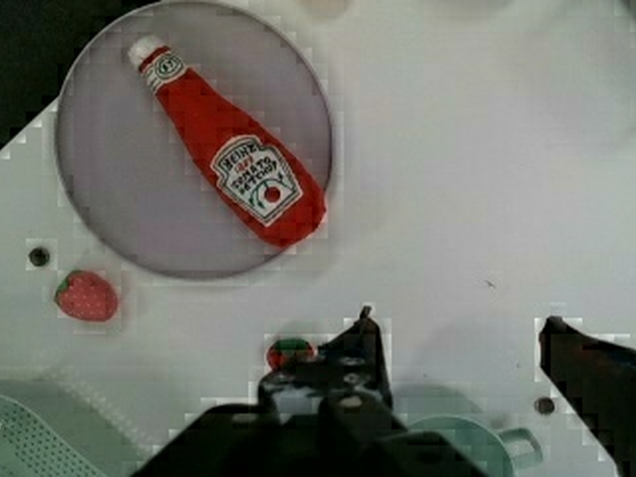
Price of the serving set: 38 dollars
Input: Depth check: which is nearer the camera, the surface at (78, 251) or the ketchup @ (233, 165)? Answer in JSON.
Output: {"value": "ketchup @ (233, 165)"}
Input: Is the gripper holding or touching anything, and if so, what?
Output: It isn't clearly holding anything, though a small red and green object is partly hidden behind one of its fingers.
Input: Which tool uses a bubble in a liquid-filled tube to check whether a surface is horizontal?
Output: A spirit level
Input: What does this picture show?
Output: A robot gripper reaches over a white table with a Heinz ketchup bottle on a round plate, a strawberry, a pale green cup and a pale green perforated basket.
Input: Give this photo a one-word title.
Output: Tabletop
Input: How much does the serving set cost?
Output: The serving set costs 38 dollars.
